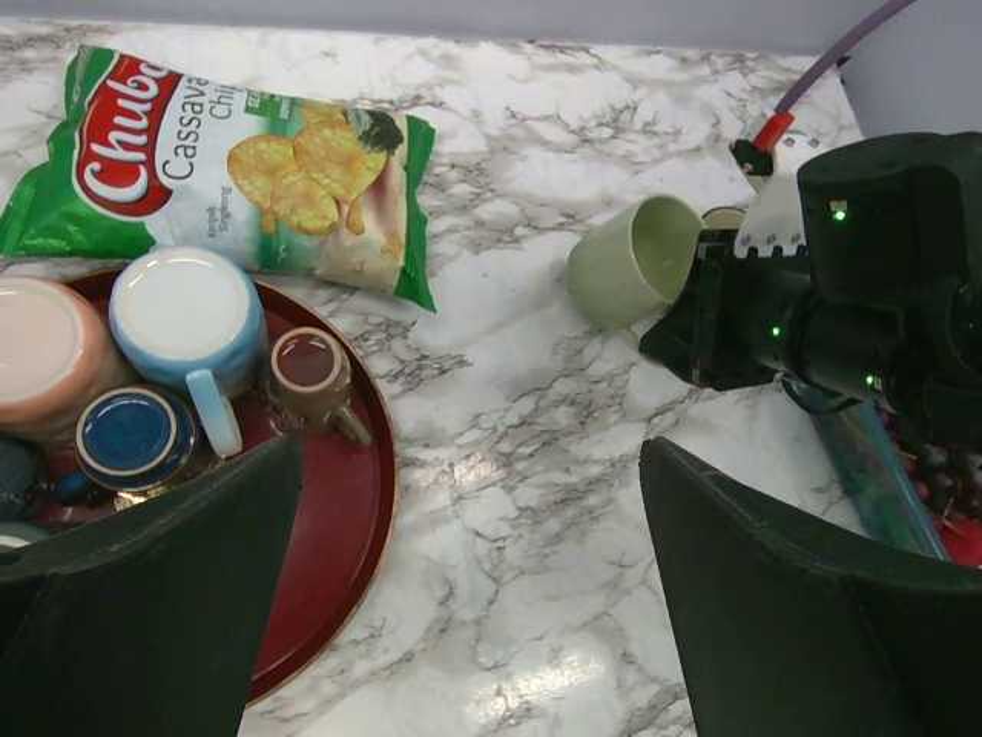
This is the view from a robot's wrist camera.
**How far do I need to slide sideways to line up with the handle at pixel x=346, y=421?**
It comes to 0.095 meters left.

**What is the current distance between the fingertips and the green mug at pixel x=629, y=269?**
That's about 0.307 meters.

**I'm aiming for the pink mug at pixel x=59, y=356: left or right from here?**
Left, no doubt.

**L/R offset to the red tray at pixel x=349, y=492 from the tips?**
Estimate: 0.099 meters left.

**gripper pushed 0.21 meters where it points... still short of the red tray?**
no

